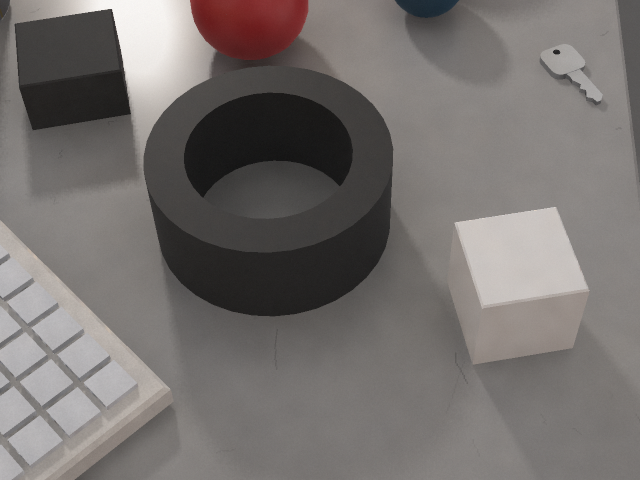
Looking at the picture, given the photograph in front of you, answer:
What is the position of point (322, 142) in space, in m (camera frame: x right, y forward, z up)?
(0.001, 0.543, 0.047)

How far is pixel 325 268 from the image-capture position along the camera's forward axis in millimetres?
490

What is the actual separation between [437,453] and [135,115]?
24.4cm

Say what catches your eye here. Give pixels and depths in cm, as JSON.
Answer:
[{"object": "cube", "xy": [516, 285], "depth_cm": 46.2}, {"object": "key", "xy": [570, 69], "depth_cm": 59.7}]

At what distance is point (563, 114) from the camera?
582mm

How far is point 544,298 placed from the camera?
1.504 ft

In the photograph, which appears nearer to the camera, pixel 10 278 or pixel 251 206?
pixel 10 278

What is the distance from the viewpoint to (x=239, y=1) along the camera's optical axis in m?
0.567

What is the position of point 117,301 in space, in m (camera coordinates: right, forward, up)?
(-0.093, 0.516, -0.028)

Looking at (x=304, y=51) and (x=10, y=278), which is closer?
(x=10, y=278)

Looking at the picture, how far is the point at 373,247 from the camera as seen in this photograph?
51.1 centimetres

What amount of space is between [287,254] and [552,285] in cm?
11.0

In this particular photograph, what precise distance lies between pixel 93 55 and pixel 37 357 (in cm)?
17.0

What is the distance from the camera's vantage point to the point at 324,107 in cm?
52.2

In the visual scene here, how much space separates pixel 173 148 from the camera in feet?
1.667

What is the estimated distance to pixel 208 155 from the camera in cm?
54.0

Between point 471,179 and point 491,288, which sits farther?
point 471,179
